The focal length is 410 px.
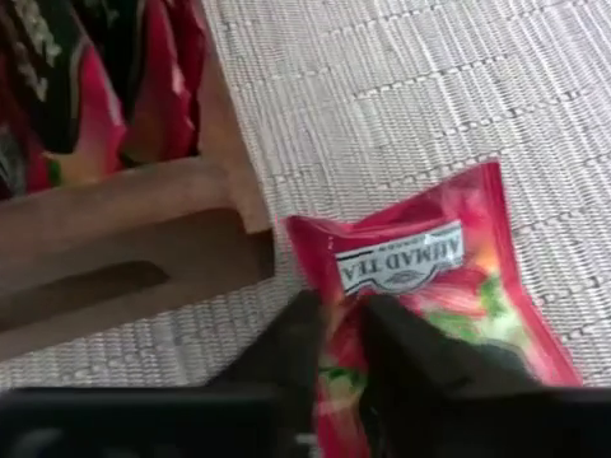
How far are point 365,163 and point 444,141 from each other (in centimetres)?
3.4

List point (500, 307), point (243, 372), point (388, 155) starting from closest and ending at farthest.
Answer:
point (243, 372) < point (500, 307) < point (388, 155)

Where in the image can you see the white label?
(402, 258)

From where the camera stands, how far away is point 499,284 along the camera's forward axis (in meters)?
0.124

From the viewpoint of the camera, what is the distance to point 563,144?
170 mm

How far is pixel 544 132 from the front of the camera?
17.0 cm

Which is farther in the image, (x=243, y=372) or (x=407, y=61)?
(x=407, y=61)

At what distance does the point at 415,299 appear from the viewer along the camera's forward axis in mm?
115

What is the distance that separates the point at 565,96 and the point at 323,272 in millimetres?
141

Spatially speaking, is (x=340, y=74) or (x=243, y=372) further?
(x=340, y=74)

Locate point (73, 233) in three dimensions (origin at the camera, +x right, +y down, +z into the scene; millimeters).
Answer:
(-42, 1, 74)

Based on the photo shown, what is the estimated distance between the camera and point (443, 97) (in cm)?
17.1

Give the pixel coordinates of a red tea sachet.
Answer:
(449,280)

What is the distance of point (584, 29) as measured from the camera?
0.182m

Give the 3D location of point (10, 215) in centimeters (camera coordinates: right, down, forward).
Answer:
(-5.3, -0.2, 7.3)

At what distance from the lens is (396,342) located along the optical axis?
77 mm

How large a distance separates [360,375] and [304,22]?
143 millimetres

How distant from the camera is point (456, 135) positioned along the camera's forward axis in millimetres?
168

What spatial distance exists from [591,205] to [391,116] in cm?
8.7
